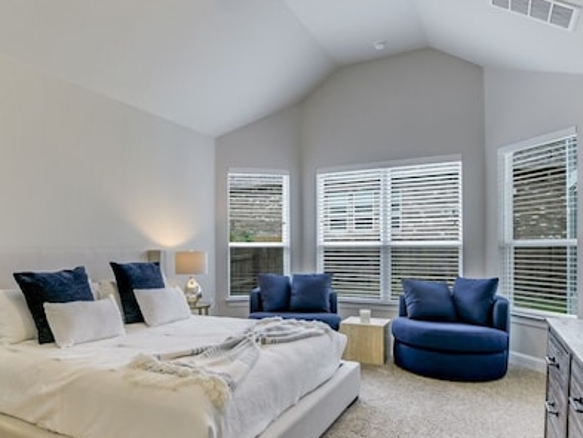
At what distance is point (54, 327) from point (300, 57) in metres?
4.15

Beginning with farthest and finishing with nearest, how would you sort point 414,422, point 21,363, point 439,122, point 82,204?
point 439,122 → point 82,204 → point 414,422 → point 21,363

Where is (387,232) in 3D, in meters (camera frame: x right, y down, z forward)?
(1.23, 0.19, 6.10)

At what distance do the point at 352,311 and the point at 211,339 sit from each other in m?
3.41

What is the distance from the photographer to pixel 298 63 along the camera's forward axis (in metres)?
5.59

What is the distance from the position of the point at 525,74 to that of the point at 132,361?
479 centimetres

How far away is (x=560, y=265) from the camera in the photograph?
4754mm

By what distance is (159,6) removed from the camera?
12.0 feet

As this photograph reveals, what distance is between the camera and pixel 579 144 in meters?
4.48

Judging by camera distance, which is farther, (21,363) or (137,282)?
(137,282)

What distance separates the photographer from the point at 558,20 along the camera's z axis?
3.69m

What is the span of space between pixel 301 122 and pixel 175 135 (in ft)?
6.46

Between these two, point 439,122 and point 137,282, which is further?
point 439,122

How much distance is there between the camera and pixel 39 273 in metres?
2.98

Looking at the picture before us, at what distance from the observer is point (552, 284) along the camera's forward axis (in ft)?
15.8

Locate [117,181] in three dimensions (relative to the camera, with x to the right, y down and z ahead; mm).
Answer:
(-1805, -382, 4460)

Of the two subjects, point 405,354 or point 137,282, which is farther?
point 405,354

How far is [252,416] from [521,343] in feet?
12.8

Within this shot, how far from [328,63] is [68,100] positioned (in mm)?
3411

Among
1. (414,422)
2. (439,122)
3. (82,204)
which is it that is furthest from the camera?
(439,122)

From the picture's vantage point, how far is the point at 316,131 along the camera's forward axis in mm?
6418

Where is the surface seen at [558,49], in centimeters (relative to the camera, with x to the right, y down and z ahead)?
(223, -142, 419)

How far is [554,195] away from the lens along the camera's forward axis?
15.8 ft
